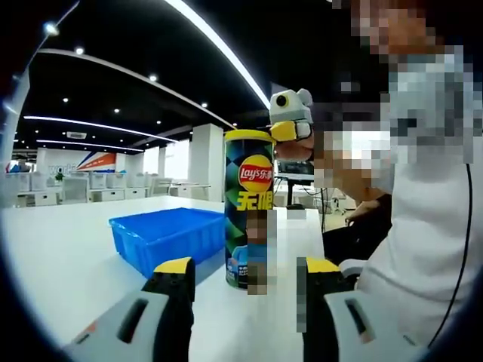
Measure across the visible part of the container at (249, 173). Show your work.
True span ≈ 5.5 cm
Edge pixels: (225, 209), (270, 209)
Span in the image = 270 - 225 = 45 px
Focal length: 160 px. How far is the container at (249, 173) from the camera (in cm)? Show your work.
Depth = focal length * true span / span in the image = 160 * 5.5 / 45 = 19.6 cm
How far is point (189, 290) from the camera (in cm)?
7.2
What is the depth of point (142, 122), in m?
3.988
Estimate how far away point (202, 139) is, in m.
4.536
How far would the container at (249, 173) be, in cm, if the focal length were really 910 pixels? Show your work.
Depth = focal length * true span / span in the image = 910 * 5.5 / 45 = 111.2 cm
